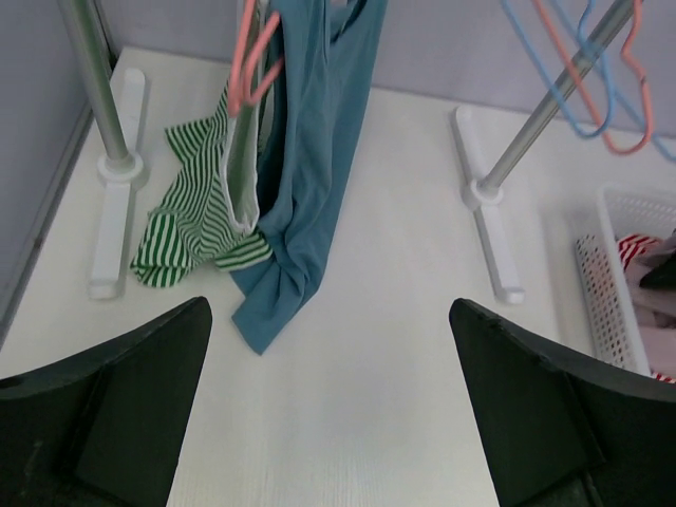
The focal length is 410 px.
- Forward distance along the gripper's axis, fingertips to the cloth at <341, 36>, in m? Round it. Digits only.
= 0.31
